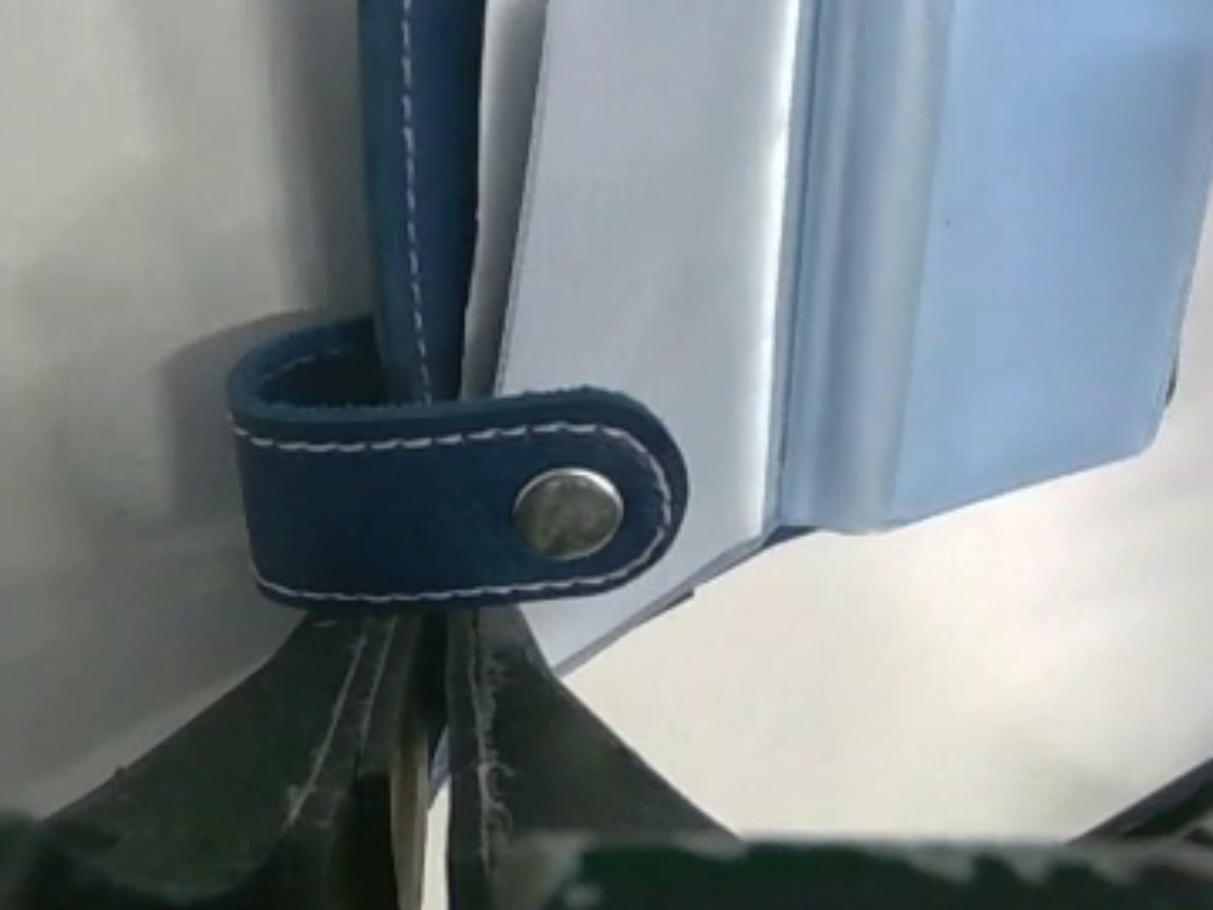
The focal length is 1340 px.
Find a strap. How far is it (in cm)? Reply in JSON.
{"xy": [385, 507], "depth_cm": 12.0}
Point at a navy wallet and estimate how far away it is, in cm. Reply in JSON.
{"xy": [790, 119], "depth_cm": 15.3}
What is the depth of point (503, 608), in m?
0.123
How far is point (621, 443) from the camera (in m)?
0.119
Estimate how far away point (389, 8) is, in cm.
12.0
